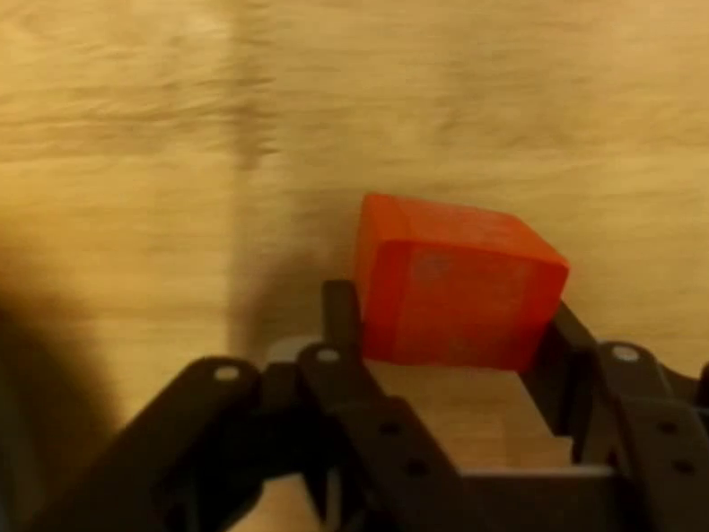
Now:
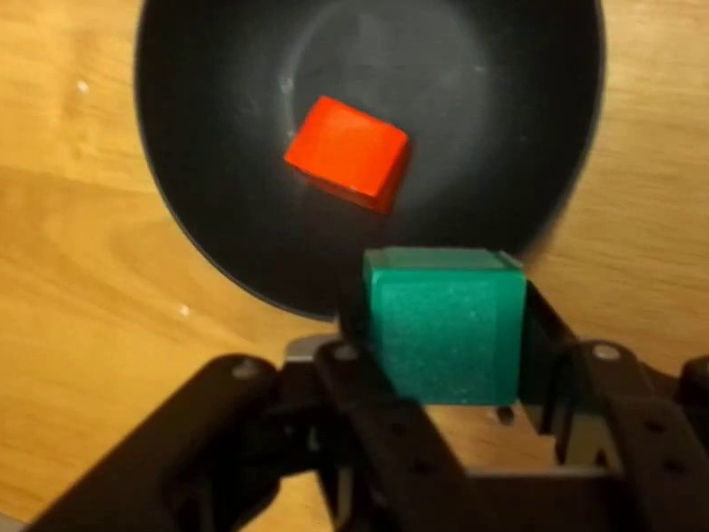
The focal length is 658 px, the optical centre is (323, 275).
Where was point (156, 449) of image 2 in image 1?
on the gripper
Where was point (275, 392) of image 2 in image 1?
on the gripper
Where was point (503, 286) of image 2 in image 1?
moved
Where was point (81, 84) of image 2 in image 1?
out of view
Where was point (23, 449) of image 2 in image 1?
out of view
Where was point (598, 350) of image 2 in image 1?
on the gripper
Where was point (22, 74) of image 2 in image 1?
out of view
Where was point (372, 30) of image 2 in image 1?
out of view
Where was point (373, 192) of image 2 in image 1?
out of view
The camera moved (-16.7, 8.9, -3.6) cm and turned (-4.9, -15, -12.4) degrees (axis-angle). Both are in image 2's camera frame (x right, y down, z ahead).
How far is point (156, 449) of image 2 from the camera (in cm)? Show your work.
Same point in image 1: it moves with the camera, so can't triangulate
Estimated depth ≈ 9.7 cm
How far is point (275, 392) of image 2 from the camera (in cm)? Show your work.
Same point in image 1: it moves with the camera, so can't triangulate
Estimated depth ≈ 12.0 cm
